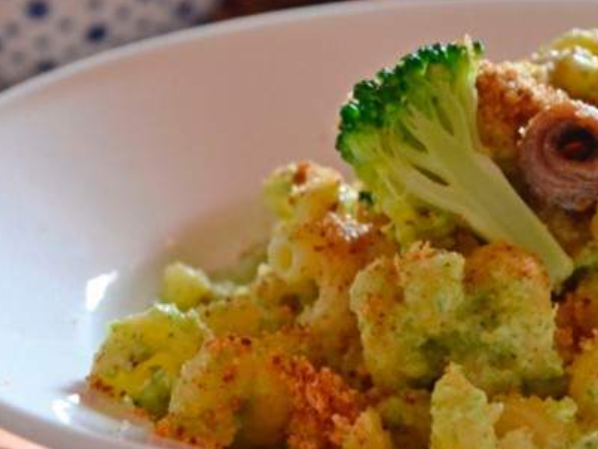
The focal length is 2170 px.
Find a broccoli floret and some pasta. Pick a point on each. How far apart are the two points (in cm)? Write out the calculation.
Broccoli floret: pixel (438, 155), depth ≈ 45.0 cm
Pasta: pixel (506, 321), depth ≈ 42.7 cm
Offset in the image plane ≈ 3.7 cm
Depth offset = 45.0 - 42.7 = 2.3 cm
Straight-line distance = sqrt(offset in the image plane^2 + depth offset^2) = sqrt(3.7^2 + 2.3^2) = 4.4 cm
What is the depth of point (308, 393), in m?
0.437
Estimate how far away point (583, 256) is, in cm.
45.2
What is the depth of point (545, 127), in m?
0.444
